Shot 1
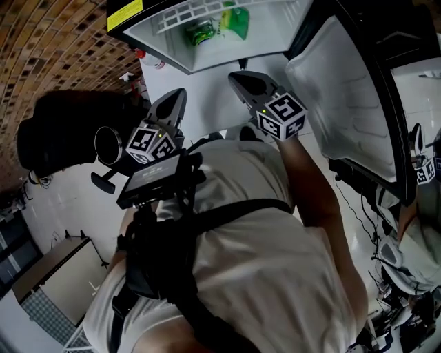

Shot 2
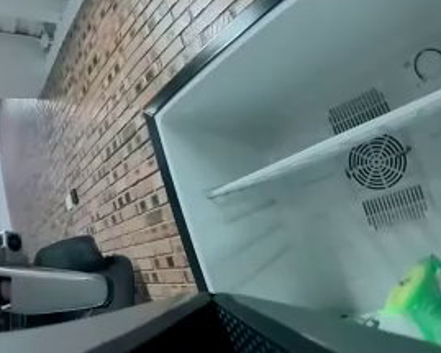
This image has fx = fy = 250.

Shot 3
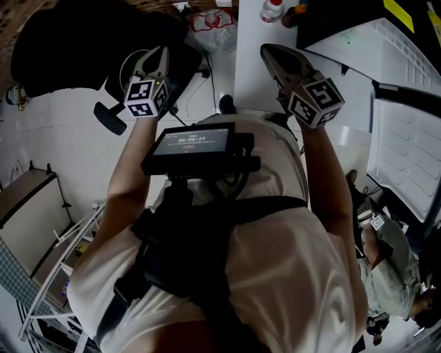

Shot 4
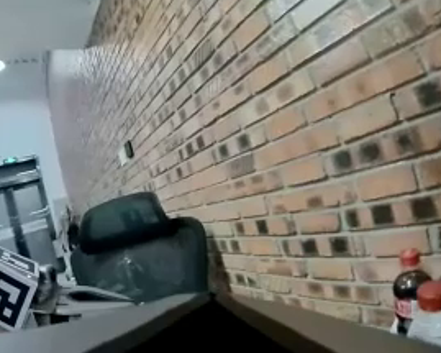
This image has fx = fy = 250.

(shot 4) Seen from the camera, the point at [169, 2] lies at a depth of 749 millimeters.
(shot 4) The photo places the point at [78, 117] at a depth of 2338 millimeters.
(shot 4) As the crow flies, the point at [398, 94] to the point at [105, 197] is 2112 millimeters.
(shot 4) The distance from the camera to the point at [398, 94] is 346 millimeters.
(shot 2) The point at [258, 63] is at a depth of 237 millimeters.
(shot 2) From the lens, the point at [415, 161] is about 275 millimeters away.
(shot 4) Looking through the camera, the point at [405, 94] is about 337 millimeters away.
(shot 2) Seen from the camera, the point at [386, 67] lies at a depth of 279 millimeters.
